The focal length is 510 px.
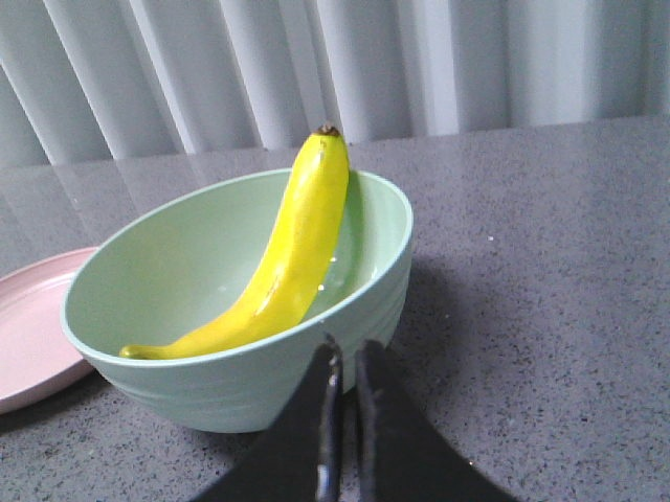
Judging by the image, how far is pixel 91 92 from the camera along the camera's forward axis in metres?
0.782

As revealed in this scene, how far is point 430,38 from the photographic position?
59.9 centimetres

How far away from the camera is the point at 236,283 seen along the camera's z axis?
0.379 m

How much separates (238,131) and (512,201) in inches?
17.31

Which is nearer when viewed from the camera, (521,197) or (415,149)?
(521,197)

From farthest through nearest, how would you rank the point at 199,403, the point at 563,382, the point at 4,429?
the point at 4,429, the point at 563,382, the point at 199,403

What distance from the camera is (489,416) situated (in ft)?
0.888

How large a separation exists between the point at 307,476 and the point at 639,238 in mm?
382

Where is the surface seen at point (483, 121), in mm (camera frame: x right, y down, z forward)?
(178, -146, 635)

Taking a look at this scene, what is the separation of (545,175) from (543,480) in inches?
12.86

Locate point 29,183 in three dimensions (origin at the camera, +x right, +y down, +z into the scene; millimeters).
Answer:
(-497, -91, 832)

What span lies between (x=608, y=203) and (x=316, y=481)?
0.430 m

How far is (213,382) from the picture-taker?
21.6cm

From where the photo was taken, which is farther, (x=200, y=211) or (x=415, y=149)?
(x=415, y=149)

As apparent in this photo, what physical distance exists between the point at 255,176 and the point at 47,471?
0.733 feet

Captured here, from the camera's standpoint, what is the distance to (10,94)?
82.1 centimetres

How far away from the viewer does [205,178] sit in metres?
0.686

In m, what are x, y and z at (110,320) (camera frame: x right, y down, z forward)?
(-0.137, 0.048, 0.310)

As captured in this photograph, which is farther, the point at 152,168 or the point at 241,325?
the point at 152,168

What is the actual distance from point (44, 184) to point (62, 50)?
8.07 inches

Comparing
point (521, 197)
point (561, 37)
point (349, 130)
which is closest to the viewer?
point (521, 197)

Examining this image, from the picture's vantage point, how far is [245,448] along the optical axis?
0.285m

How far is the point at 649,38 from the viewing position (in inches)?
21.39
